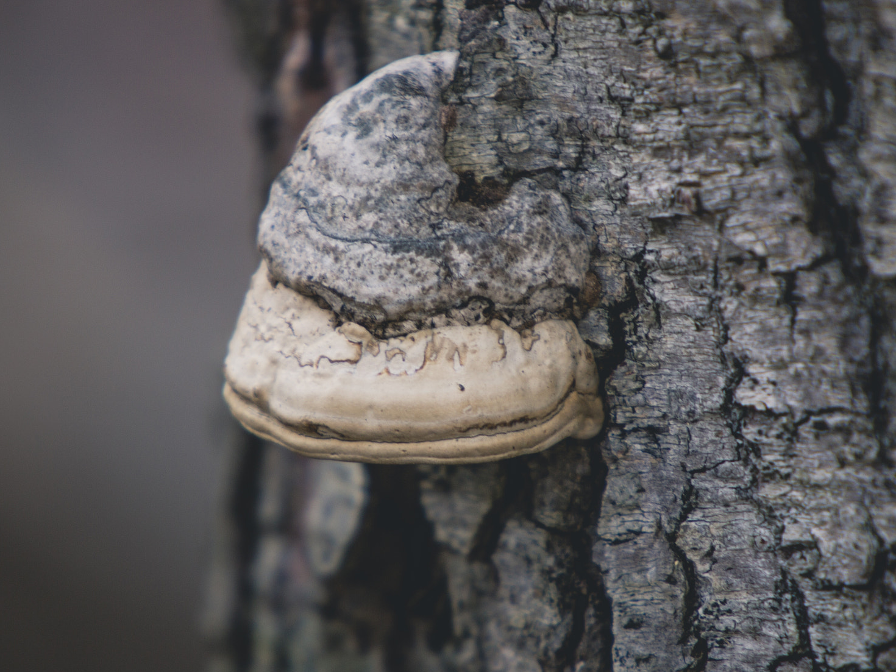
**Question:** Assess if the mushroom cap located at <403, 382> is at a larger distance from the camera than the spot at <597, 314>. Yes or no?
**Answer:** No

**Question:** Measure the shelf mushroom located at <411, 295> to the mushroom cap located at <403, 382>, straight line.
**Answer:** The distance of the shelf mushroom located at <411, 295> from the mushroom cap located at <403, 382> is about 1.0 inches.

**Question:** What is the distance between the camera and the shelf mushroom located at <411, 295>?
**Answer:** The camera is separated from the shelf mushroom located at <411, 295> by 9.4 inches.

**Question:** Estimate how far from the lens the spot at <651, 515> is.
**Answer:** The image puts the spot at <651, 515> at a depth of 11.2 inches.

**Question:** Please tell me the depth of the spot at <792, 371> as seen from the camera.
**Answer:** From the viewpoint of this photo, the spot at <792, 371> is 10.2 inches away.

